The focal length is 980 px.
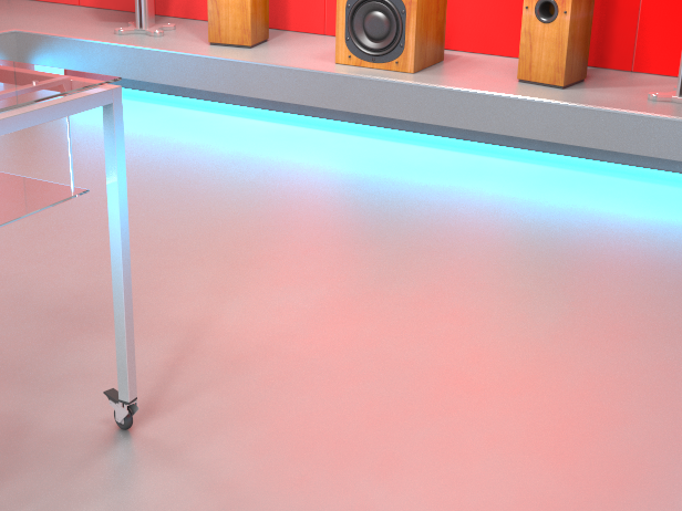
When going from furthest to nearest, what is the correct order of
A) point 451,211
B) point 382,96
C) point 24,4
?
point 24,4 > point 382,96 > point 451,211

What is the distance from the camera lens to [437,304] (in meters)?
2.49

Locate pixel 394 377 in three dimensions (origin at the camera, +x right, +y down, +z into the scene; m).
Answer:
(0.12, 0.27, 2.14)

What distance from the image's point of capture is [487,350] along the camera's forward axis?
2.27 m

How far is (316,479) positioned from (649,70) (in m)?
2.96

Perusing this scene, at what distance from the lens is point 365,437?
1.92 m

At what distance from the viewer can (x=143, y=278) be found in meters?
2.61

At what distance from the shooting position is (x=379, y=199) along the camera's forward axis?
3.25 metres

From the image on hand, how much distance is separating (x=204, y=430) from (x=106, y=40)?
116 inches

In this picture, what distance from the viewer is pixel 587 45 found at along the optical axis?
3.87 metres

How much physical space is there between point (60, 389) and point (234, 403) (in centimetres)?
36

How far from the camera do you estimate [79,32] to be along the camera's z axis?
15.1 ft

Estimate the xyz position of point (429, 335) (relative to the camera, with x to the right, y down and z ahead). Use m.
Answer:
(0.21, 0.19, 2.33)

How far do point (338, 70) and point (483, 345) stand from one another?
6.51 feet

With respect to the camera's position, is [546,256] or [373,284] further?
[546,256]

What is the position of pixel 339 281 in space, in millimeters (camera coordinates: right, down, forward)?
(-3, 69, 2618)

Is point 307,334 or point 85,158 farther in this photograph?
point 85,158

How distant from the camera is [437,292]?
8.42ft

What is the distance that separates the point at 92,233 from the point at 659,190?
1.93 m

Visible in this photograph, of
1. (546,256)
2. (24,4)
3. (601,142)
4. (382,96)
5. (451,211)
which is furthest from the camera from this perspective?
(24,4)

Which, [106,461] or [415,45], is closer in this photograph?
[106,461]

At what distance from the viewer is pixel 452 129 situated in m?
4.00

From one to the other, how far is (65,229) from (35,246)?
143mm
